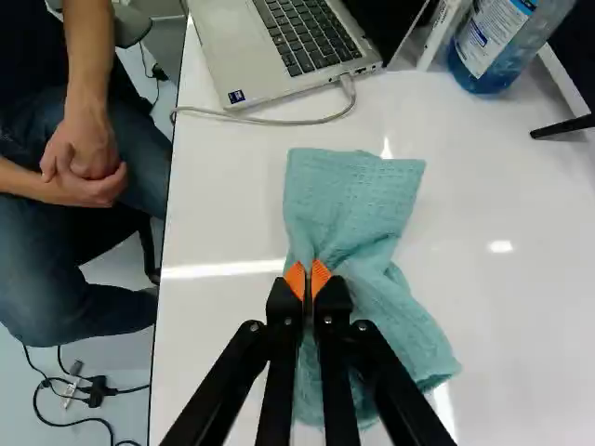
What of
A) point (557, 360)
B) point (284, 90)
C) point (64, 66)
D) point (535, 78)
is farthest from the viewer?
point (64, 66)

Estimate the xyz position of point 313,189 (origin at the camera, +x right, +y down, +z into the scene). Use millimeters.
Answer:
(6, -37, 192)

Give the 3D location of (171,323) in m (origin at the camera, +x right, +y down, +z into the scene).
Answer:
(-0.125, 0.085, 0.204)

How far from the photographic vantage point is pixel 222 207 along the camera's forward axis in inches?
9.48

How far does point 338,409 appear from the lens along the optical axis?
0.086m

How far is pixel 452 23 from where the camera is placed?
0.298m

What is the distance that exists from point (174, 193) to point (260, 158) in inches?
4.08

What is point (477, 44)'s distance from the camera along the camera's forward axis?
257 mm

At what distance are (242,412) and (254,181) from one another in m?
0.218

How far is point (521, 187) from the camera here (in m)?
0.250

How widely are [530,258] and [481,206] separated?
0.070m

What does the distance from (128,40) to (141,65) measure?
1368 mm

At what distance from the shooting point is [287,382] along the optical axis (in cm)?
9.6

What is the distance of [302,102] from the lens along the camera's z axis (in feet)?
0.936

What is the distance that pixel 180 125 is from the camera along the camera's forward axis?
0.272 metres

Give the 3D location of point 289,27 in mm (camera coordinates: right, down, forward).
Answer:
(-25, -291, 312)

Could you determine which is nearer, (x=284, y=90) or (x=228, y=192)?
(x=228, y=192)

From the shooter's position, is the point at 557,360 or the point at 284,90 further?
the point at 284,90

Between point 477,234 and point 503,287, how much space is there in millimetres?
56

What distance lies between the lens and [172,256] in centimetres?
22.4

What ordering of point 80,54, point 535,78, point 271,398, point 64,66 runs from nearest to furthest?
1. point 271,398
2. point 535,78
3. point 80,54
4. point 64,66

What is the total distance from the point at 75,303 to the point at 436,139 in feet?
2.322

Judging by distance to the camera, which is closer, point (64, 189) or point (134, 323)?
point (64, 189)
